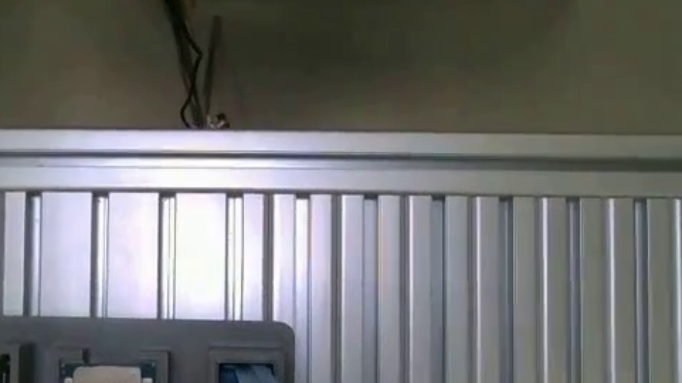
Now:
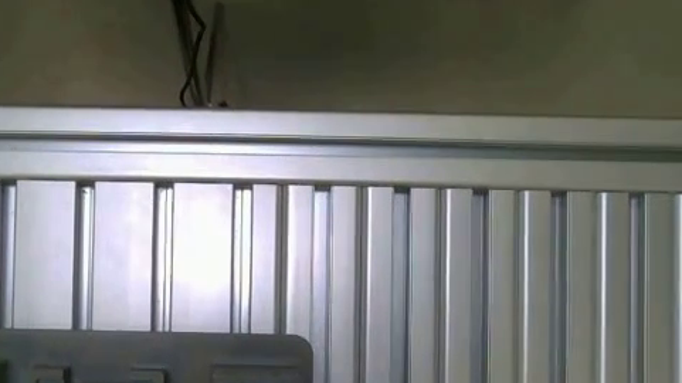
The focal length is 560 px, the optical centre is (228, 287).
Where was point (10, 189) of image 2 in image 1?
[36, 199]
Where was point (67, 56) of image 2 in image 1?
[72, 69]
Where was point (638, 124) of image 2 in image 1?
[573, 139]
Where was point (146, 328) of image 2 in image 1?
[153, 316]
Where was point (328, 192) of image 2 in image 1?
[308, 199]
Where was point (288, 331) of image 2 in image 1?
[274, 318]
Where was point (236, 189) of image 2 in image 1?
[229, 197]
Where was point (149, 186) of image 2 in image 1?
[155, 196]
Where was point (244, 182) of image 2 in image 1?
[236, 191]
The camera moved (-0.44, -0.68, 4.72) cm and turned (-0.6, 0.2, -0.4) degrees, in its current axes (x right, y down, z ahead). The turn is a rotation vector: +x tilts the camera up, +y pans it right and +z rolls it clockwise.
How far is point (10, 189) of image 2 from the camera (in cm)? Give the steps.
Same point in image 1: (36, 199)
Lens distortion: small
Without the rotation = (36, 199) rotated by (0.6, -0.2, 0.4) degrees = (34, 192)
Shift in x = 34 - 10 = 24 px
Pixels from centre = 34 - 228 = -194 px
Depth = (focal length * move right - pixels from centre * move ahead) / shift = (560 * (-0.44) - (-194) * 4.72) / 24 = (-246.4 - (-915.68)) / 24 = 669.28 / 24 = 27.9 cm
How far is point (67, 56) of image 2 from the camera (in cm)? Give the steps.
Same point in image 1: (72, 69)
Lens distortion: small
Without the rotation = (72, 69) rotated by (0.6, -0.2, 0.4) degrees = (71, 61)
Shift in y = 61 - 56 = 5 px, too small to triangulate
Estimated depth: about 112.2 cm
